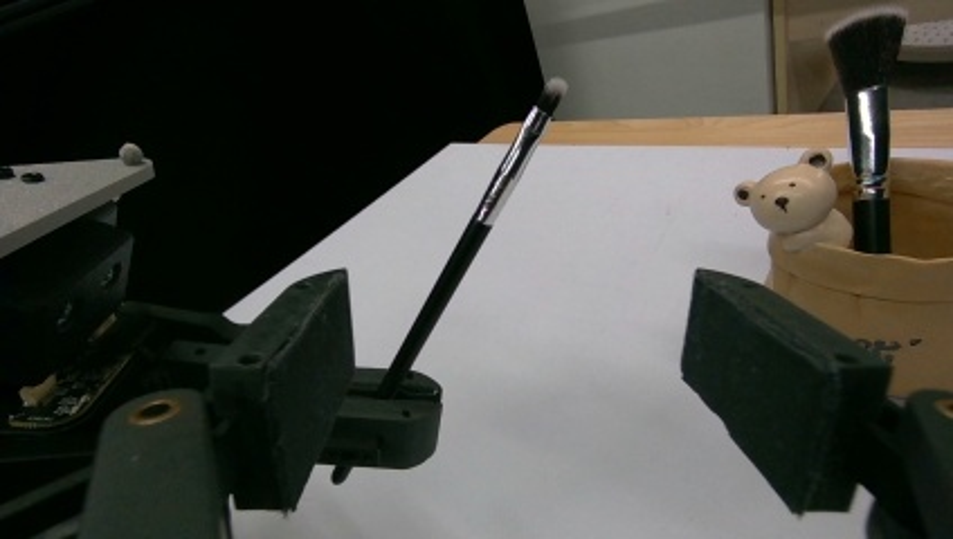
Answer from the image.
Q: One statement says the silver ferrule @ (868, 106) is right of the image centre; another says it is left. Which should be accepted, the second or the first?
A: the first
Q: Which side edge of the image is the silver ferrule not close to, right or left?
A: left
